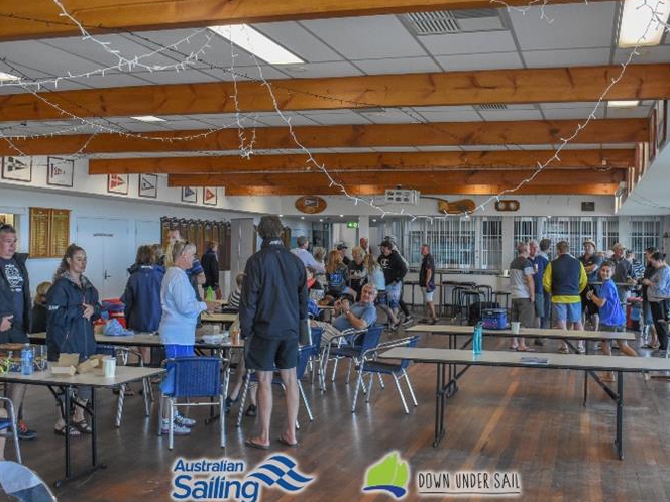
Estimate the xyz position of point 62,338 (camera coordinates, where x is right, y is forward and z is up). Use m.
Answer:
(-1.96, 5.82, -0.63)

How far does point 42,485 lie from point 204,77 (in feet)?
18.5

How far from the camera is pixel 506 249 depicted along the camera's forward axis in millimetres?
18886

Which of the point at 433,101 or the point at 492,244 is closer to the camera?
the point at 433,101

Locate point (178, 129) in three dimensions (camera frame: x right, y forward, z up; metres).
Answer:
(-2.05, 10.58, 1.59)

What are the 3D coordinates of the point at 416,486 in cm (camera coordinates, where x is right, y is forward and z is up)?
(49, 491, -142)

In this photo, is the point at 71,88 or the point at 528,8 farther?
the point at 71,88

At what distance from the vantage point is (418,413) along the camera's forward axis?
6.89 m

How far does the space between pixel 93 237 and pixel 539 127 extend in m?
8.49

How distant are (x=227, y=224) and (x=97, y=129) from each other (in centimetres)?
941

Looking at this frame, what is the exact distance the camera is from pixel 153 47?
6.15 metres

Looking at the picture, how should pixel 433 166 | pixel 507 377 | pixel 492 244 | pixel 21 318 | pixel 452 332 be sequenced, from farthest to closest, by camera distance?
pixel 492 244 > pixel 433 166 > pixel 507 377 > pixel 452 332 > pixel 21 318

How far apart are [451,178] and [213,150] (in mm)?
5734

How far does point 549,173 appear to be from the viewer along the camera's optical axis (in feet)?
47.3

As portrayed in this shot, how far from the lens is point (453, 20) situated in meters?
5.43

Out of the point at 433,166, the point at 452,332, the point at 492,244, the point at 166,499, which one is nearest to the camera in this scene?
the point at 166,499

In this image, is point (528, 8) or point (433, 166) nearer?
point (528, 8)

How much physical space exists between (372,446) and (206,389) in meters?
1.25

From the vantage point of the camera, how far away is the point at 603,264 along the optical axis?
1018 cm

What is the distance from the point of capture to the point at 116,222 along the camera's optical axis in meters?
15.3

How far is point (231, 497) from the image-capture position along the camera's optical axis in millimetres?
4693

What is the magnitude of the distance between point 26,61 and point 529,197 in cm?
1341

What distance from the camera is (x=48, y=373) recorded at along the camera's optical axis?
5.05 metres
